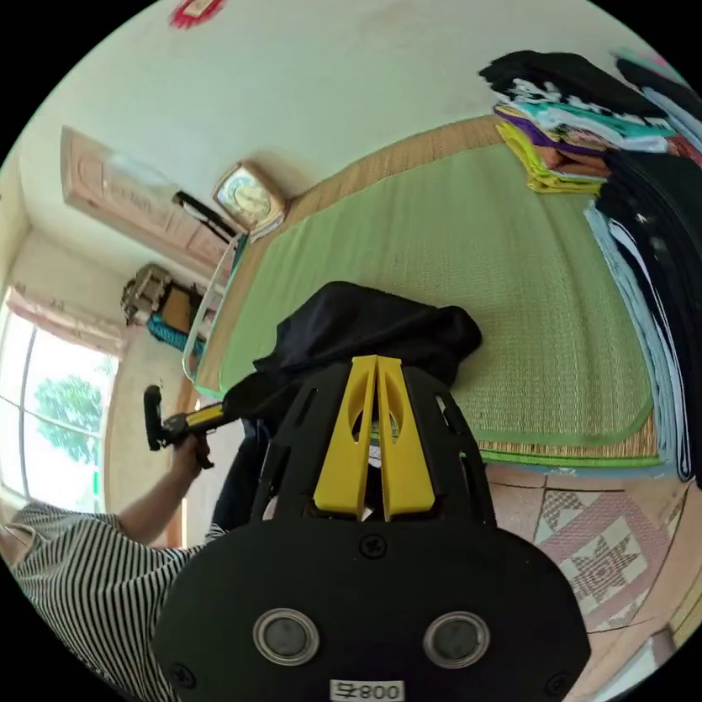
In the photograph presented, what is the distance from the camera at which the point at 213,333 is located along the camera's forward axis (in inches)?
47.51

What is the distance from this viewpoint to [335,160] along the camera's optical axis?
90.6cm

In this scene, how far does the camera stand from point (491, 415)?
0.295m

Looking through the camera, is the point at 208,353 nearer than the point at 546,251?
No

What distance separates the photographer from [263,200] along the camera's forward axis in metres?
1.101

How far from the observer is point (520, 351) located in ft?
0.979

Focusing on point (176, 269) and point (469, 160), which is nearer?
point (469, 160)

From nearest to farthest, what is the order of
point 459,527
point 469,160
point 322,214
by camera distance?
point 459,527 < point 469,160 < point 322,214

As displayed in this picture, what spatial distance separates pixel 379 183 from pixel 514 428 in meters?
0.828

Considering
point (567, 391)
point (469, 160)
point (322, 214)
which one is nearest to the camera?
point (567, 391)

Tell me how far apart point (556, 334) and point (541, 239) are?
0.662ft

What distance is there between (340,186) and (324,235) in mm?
303

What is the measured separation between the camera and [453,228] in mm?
463

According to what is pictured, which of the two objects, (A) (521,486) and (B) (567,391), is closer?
(B) (567,391)

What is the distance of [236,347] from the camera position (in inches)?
36.57

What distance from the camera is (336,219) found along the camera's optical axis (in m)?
0.780

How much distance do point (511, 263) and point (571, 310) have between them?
0.141 metres

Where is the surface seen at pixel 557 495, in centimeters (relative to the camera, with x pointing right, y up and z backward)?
(71.4, -50.2, -51.8)

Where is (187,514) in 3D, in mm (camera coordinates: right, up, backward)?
(-2317, -2163, -2331)

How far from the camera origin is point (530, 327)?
30.1 cm

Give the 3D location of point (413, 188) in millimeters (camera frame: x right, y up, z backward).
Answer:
(171, 485, -594)

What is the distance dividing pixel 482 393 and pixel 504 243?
0.990ft

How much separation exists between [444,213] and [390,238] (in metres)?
0.152
